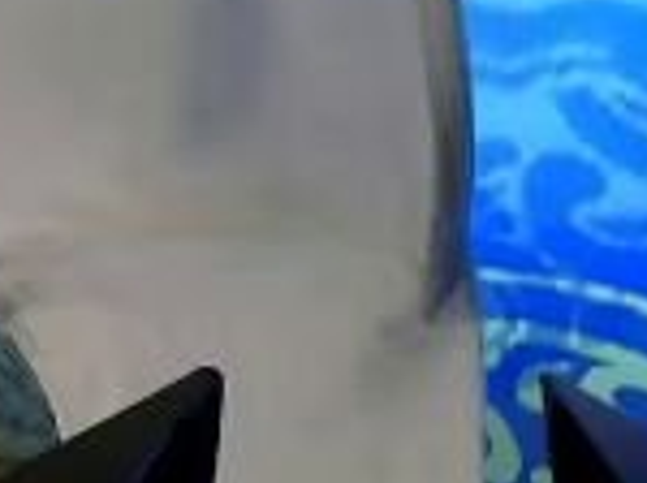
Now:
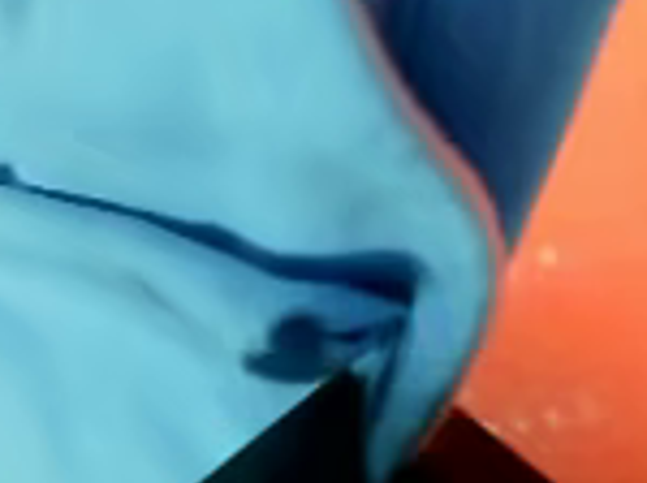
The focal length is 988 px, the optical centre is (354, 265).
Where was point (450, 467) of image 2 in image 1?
on the gripper
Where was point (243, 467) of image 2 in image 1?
on the gripper
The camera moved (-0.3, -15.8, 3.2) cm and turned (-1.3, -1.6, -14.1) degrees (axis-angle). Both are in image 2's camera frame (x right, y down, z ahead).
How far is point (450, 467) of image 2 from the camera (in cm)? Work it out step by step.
In image 1: it moves with the camera, so can't triangulate
Depth by eye ~ 12.4 cm
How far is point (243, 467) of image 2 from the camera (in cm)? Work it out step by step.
In image 1: it moves with the camera, so can't triangulate
Depth by eye ~ 12.3 cm
